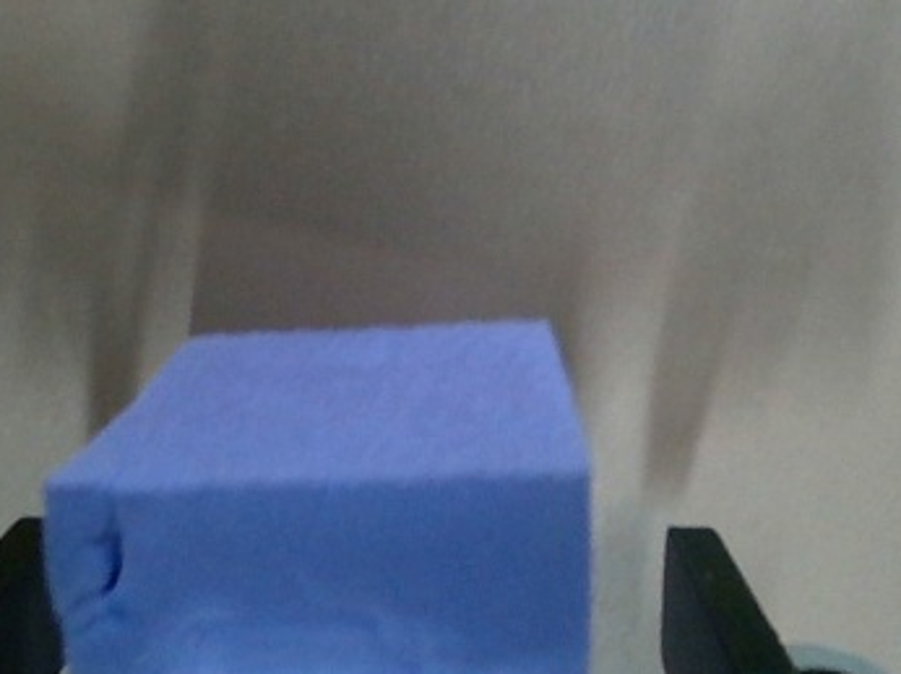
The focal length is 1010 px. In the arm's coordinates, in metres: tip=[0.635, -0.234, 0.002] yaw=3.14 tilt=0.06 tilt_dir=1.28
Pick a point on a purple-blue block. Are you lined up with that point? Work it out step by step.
Purple-blue block: at (316, 550)
Spot straight below the gripper: (372, 557)
Error right in the picture ≈ 0.000 m
Error up in the picture ≈ 0.033 m
Picture right, in the arm's axes = (cos(yaw), sin(yaw)) = (cos(3.14), sin(3.14)) = (-1.000, 0.002)
Picture up, in the arm's axes = (-sin(yaw), cos(yaw)) = (-0.002, -1.000)
Move = error right × picture right + error up × picture up = 0.000 × (-1.000, 0.002) + 0.033 × (-0.002, -1.000) = (0.000, -0.033) m
New position = tip + move = (0.635, -0.234) + (0.000, -0.033) = (0.635, -0.267) m
Length of the move = √(0.000² + (-0.033)²) = 0.033 m
Lined up (within 0.02 m)? 0.033 ≥ 0.02, so no
